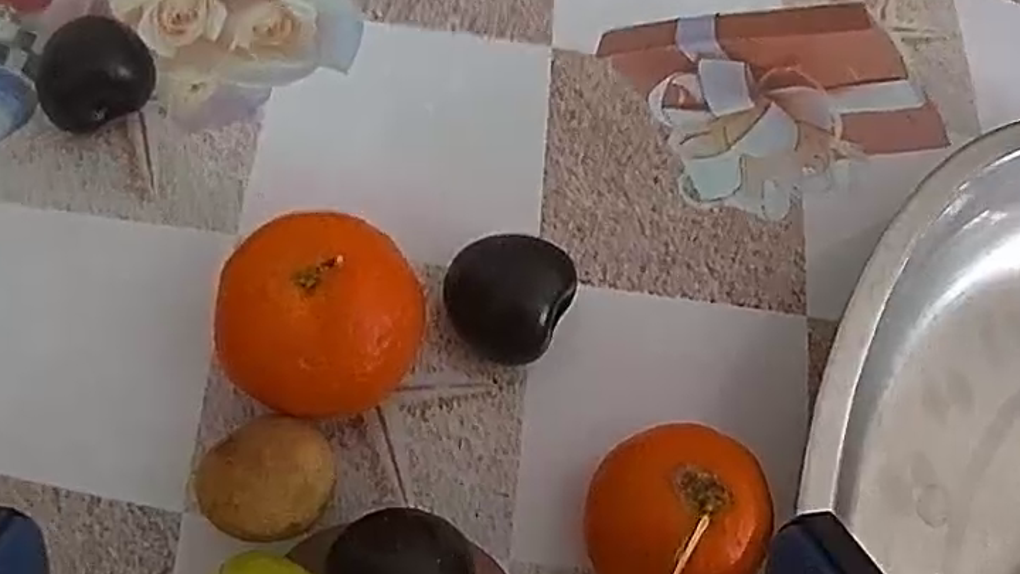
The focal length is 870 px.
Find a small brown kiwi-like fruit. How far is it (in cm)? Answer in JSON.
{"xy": [261, 485], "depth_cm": 14.9}
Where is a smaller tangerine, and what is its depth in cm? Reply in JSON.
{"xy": [679, 516], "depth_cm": 14.0}
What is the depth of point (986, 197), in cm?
17.4
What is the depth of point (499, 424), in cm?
17.6
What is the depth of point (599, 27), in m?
0.212
